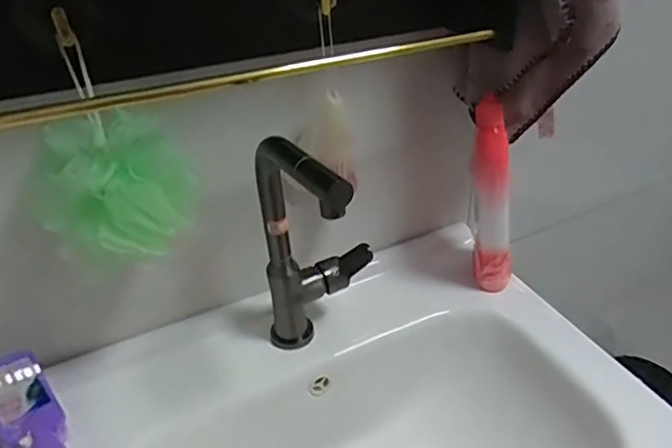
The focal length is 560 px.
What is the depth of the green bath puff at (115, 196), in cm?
46.9
